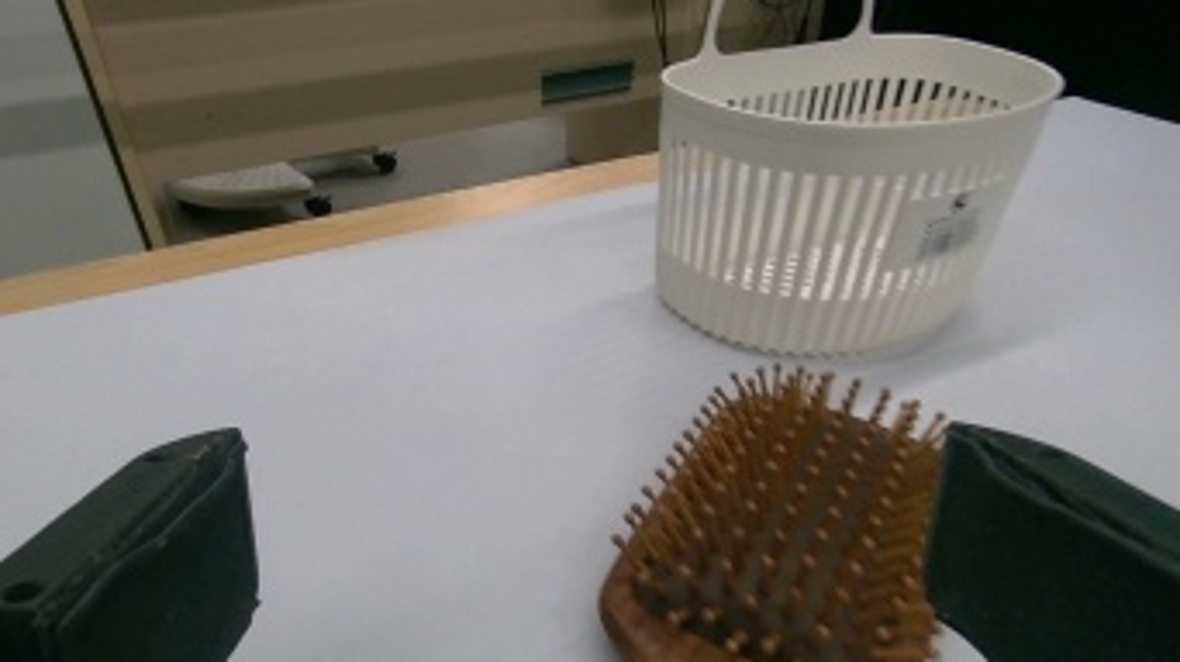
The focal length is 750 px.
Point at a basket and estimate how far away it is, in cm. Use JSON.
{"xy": [843, 146], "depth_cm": 26.0}
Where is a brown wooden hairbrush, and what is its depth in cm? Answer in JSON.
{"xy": [767, 612], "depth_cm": 18.9}
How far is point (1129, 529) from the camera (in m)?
0.068
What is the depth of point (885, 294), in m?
0.298
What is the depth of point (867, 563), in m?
0.199
